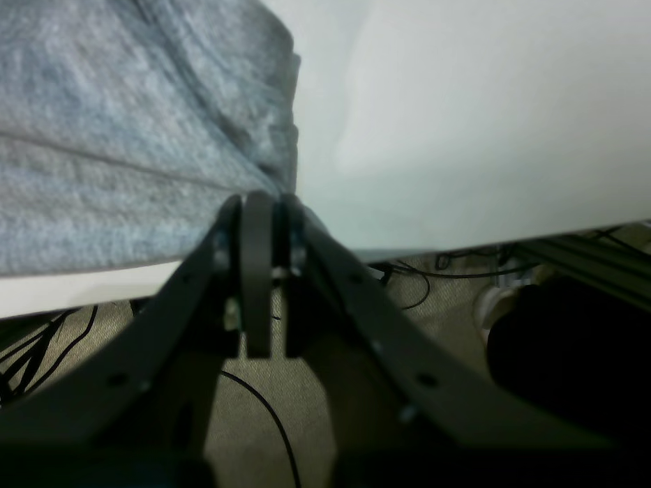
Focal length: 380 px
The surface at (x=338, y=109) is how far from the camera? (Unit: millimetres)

The z-distance from the camera to the surface at (x=338, y=109) is 128 mm.

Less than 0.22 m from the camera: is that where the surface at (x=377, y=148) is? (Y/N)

Y

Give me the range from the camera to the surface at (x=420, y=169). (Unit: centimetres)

From the viewpoint of this photo, the surface at (x=420, y=169) is 13.4 cm away.

